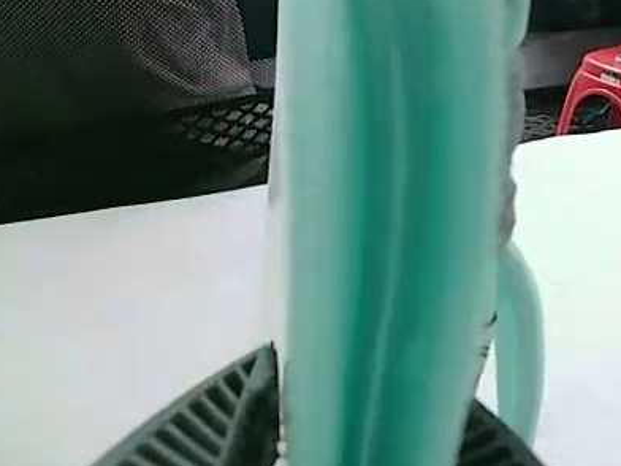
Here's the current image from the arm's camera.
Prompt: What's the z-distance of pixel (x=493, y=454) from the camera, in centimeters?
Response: 10 cm

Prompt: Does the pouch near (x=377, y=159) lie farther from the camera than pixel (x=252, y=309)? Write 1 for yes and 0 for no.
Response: 0

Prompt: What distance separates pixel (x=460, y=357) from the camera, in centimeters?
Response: 9 cm

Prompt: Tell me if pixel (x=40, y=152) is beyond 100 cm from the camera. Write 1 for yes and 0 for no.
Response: 0

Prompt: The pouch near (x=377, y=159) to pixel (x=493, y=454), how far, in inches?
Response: 2 in

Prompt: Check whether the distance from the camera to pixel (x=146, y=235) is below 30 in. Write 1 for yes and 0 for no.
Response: 1

